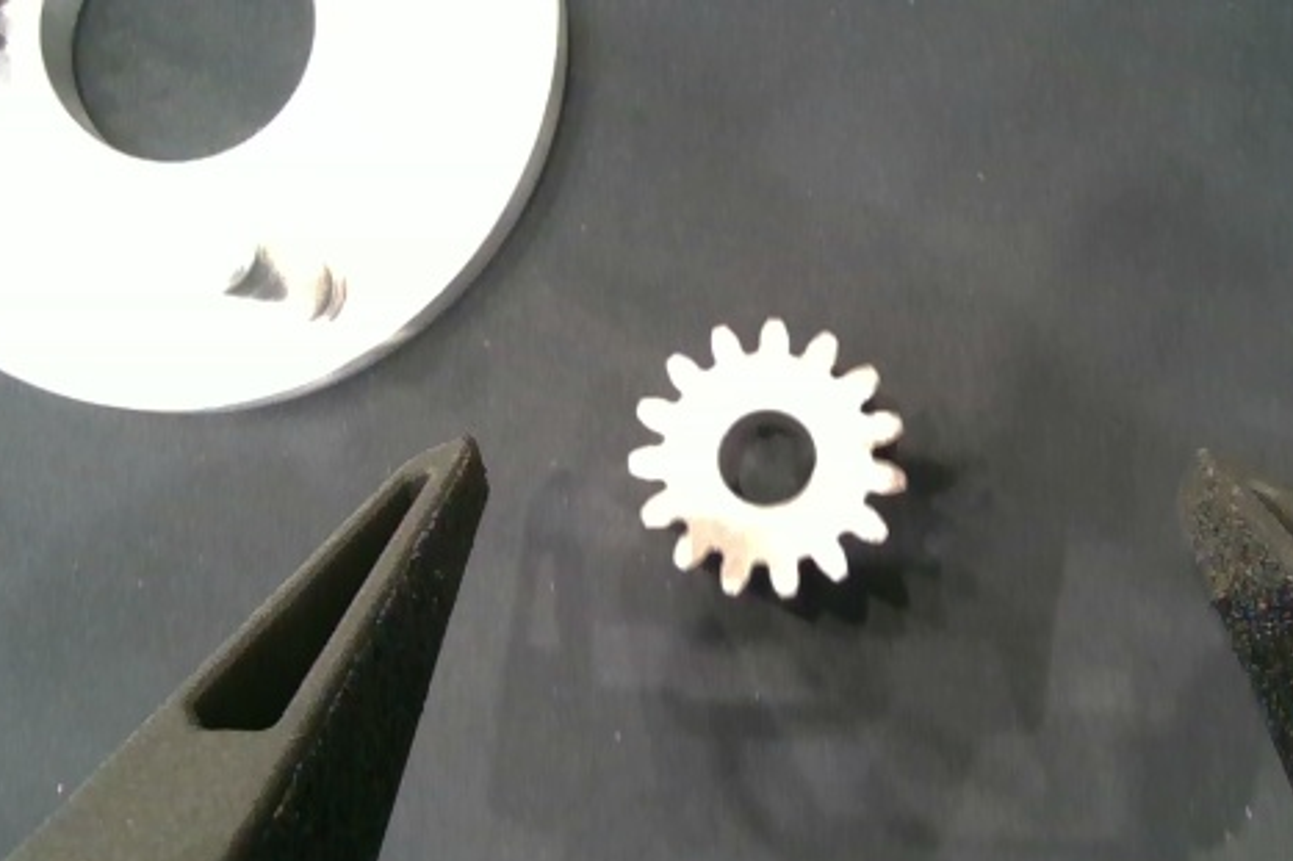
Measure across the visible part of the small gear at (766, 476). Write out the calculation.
Real size ≈ 3.9 cm
Edges: (760, 336), (772, 588)
Size in pixels = √((772 - 760)² + (588 - 336)²) = 252 px
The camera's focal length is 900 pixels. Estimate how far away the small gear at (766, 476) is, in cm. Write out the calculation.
Distance = focal length · real size / size in pixels = 900 · 3.9 / 252 = 13.9 cm
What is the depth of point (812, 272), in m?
0.166
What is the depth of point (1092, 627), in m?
0.162
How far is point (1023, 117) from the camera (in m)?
0.167
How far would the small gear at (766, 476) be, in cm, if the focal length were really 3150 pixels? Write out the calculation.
Distance = focal length · real size / size in pixels = 3150 · 3.9 / 252 = 48.8 cm
